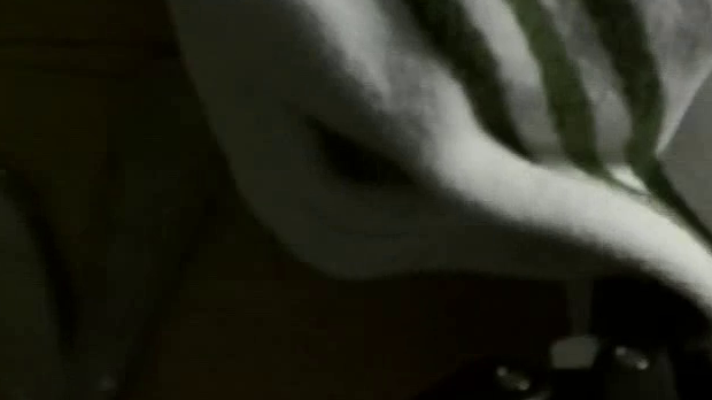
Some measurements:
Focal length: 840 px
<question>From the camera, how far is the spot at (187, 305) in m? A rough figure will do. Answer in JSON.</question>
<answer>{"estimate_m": 0.19}</answer>
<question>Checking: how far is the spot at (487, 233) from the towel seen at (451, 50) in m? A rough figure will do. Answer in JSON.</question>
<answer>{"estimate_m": 0.03}</answer>
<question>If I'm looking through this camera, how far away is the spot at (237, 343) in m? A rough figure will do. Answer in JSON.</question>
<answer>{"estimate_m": 0.19}</answer>
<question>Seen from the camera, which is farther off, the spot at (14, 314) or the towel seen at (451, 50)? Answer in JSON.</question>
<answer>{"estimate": "spot at (14, 314)"}</answer>
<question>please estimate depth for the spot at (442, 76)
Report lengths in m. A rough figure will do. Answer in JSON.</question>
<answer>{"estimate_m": 0.12}</answer>
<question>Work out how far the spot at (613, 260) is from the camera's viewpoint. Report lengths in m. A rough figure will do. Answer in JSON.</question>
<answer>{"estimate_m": 0.13}</answer>
